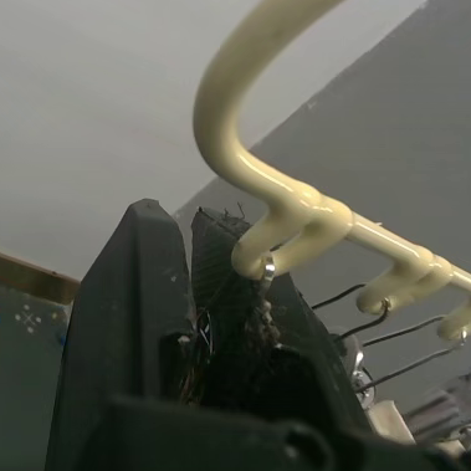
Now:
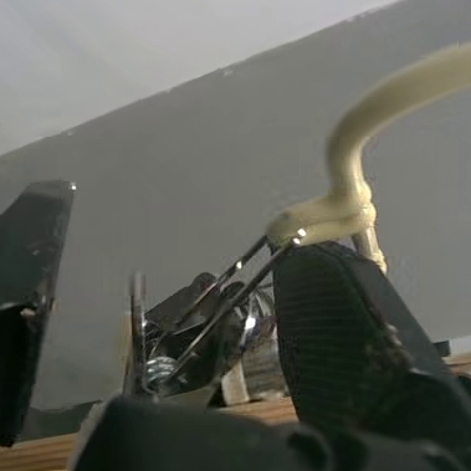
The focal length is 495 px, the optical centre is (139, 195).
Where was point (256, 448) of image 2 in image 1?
on the gripper
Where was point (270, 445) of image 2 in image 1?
on the gripper
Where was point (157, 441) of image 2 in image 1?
on the gripper
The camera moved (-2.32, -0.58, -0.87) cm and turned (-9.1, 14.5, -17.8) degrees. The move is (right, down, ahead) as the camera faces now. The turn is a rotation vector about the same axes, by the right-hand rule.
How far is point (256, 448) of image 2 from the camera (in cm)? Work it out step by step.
Same point in image 1: it moves with the camera, so can't triangulate
Depth ~ 5.1 cm
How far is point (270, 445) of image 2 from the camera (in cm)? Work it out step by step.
Same point in image 1: it moves with the camera, so can't triangulate
Depth ~ 5.2 cm
